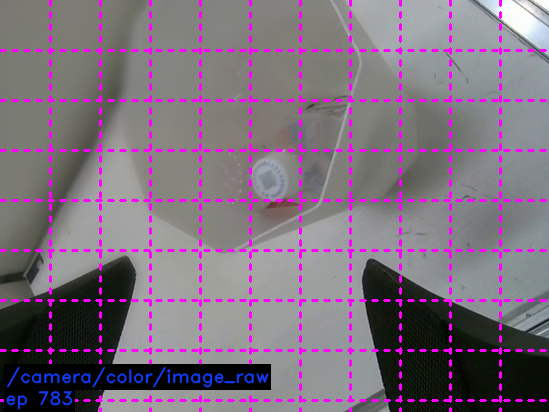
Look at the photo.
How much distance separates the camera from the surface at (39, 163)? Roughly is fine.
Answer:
Close to 82 centimetres.
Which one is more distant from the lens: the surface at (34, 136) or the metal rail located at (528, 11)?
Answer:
The surface at (34, 136) is the farther one.
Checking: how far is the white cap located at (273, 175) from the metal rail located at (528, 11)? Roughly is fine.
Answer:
Looks like 37 centimetres.
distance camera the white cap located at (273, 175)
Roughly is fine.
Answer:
Estimated at 24 centimetres.
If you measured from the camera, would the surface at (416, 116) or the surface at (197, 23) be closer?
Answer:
The surface at (197, 23).
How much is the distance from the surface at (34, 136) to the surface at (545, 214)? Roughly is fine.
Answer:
approx 85 centimetres
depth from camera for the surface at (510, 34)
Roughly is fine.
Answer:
Roughly 42 centimetres.
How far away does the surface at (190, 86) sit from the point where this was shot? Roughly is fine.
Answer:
Approximately 37 centimetres.
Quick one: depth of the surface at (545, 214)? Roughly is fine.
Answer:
It's 41 centimetres away.
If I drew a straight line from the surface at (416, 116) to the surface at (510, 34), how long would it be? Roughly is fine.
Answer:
Approximately 12 centimetres.
